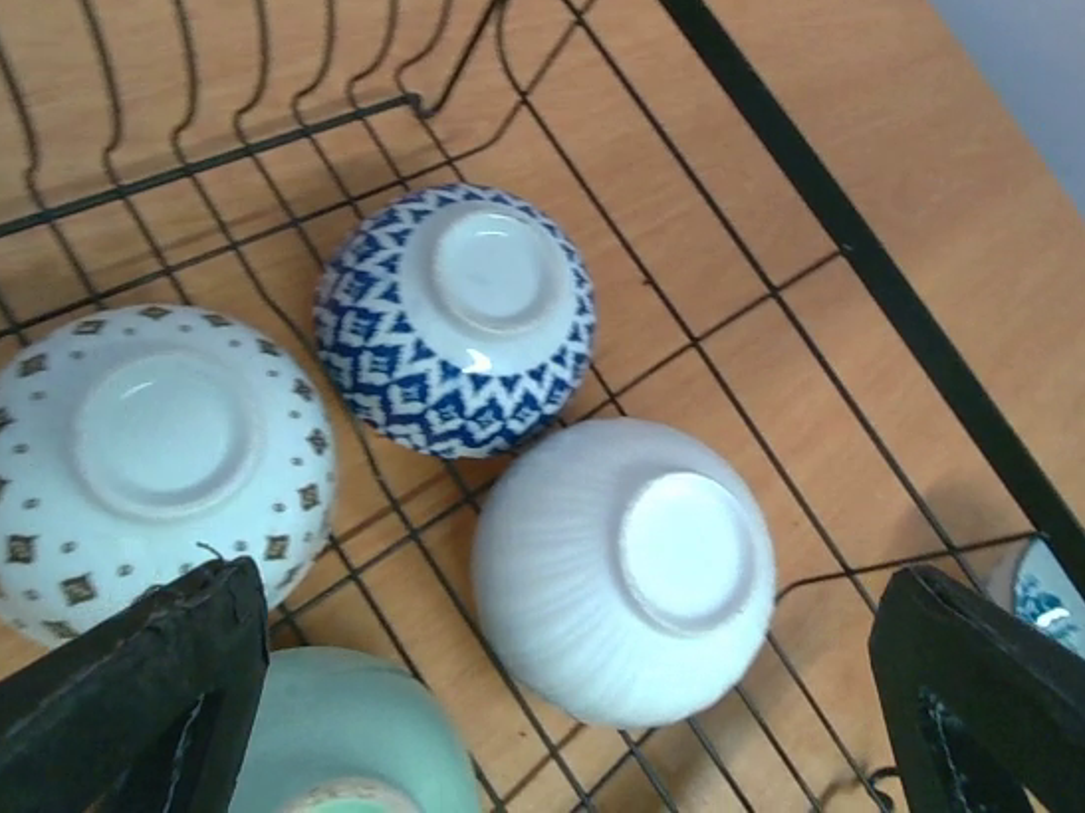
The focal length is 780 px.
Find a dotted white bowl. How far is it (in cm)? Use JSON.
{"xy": [147, 441], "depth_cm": 21.5}
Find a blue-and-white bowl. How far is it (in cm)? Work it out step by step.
Pixel: (457, 306)
Edge pixels: (352, 236), (565, 405)
Apparent size = √((565 − 352)² + (405 − 236)²) = 272 px
Physical size ≈ 10.4 cm
Distance = focal length × physical size ÷ apparent size = 780 × 10.4 ÷ 272 = 29.8 cm
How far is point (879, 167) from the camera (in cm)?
54.0
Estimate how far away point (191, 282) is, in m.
0.312
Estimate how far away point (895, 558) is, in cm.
41.5
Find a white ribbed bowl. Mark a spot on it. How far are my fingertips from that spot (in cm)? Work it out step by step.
Where the fingertips would meet: at (568, 606), depth ≈ 9.5 cm
White ribbed bowl: at (623, 566), depth ≈ 25.1 cm
Forward = object depth − fingertip depth = 25.1 − 9.5 = 15.6 cm
Right of the fingertips ≈ 1.9 cm
Down from the fingertips ≈ 4.2 cm
Straight-line distance = √(forward² + right² + down²) = √(15.6² + 1.9² + 4.2²) = 16.3 cm
